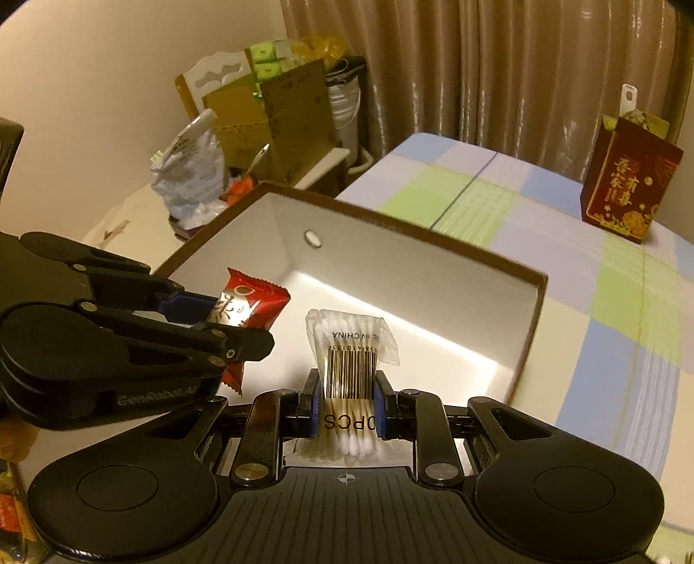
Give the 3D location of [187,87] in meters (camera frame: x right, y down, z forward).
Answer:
(-0.604, -0.829, 0.973)

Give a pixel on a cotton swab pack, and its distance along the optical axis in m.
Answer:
(349, 360), 0.126 m

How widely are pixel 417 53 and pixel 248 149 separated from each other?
86.1 centimetres

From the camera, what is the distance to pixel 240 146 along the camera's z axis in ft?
3.313

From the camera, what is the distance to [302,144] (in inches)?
43.84

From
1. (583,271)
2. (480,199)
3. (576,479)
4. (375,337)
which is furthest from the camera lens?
(480,199)

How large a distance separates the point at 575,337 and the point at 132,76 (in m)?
1.716

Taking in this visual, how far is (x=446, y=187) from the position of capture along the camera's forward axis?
0.443m

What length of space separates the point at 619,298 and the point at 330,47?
1.501 meters

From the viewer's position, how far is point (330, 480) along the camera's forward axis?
55 millimetres

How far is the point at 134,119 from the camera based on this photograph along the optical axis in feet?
3.613

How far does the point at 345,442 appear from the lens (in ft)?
0.371

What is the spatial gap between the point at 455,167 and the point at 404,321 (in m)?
0.322

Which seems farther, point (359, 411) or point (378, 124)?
point (378, 124)

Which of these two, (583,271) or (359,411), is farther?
(583,271)

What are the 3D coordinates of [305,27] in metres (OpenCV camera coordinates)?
(-0.196, -1.494, 1.320)

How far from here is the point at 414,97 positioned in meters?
1.255

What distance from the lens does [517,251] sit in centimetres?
34.9
